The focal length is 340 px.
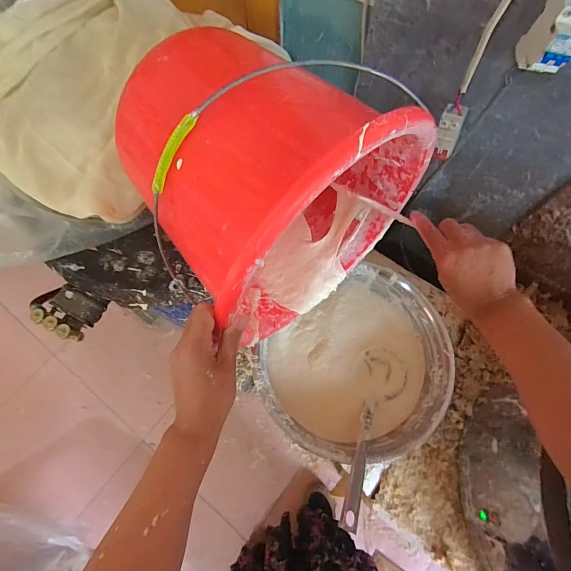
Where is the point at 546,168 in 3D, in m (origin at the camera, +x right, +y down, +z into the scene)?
(0.469, -0.210, 0.607)

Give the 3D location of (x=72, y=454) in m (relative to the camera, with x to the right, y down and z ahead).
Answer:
(-0.754, 0.598, 1.193)

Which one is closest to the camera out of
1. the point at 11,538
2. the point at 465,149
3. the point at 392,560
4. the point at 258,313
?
the point at 258,313

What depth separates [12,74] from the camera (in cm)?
63.0

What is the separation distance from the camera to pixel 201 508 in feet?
3.72

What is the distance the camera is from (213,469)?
1180mm

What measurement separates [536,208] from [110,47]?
2.933 feet

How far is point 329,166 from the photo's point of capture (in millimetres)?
273

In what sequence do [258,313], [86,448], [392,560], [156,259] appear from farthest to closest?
[86,448] → [392,560] → [156,259] → [258,313]

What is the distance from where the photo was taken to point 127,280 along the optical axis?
1.971ft

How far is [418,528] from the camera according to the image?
25.52 inches

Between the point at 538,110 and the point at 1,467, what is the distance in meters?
1.81

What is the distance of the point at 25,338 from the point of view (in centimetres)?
147.5

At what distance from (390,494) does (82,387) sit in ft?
3.93

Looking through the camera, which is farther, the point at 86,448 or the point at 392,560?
the point at 86,448

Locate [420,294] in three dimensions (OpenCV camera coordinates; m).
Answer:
(0.286, 0.020, 0.715)

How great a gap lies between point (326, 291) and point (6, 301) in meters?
1.60

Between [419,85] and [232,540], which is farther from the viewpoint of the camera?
[232,540]

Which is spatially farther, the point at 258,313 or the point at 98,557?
the point at 258,313

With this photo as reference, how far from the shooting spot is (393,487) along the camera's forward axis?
0.67m

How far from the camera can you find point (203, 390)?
1.096 ft

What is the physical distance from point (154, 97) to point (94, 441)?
4.103ft

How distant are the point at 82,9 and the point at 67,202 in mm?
421
